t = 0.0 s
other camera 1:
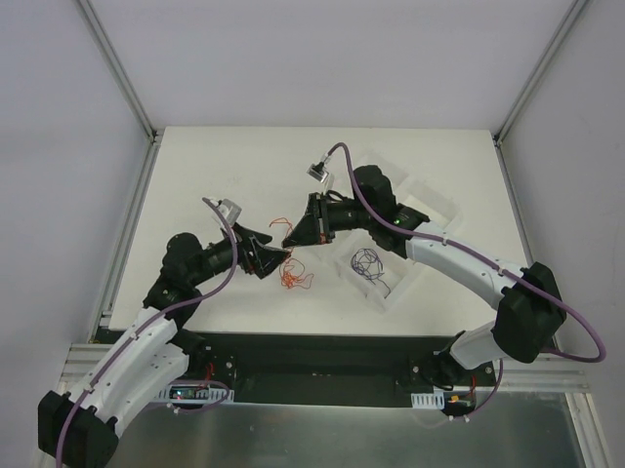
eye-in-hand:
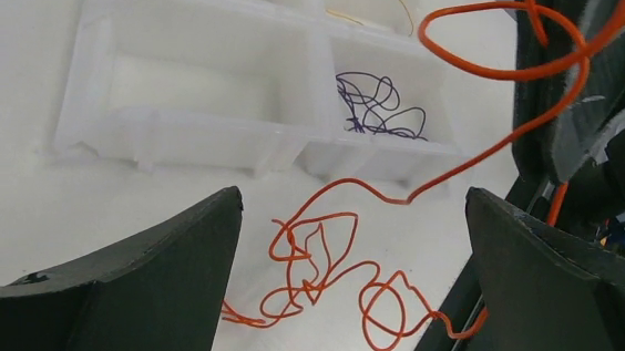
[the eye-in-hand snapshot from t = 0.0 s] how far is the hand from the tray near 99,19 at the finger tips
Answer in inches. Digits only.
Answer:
11.2
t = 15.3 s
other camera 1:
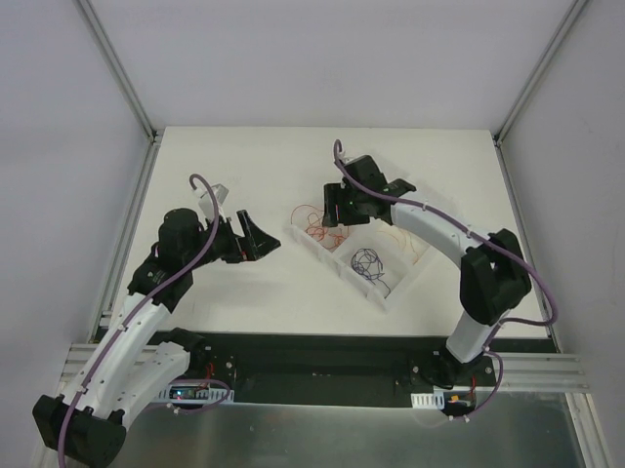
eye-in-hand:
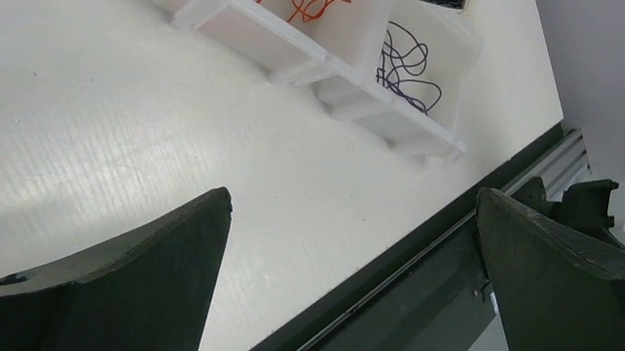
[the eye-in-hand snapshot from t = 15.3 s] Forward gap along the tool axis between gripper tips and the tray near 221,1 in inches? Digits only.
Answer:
6.3
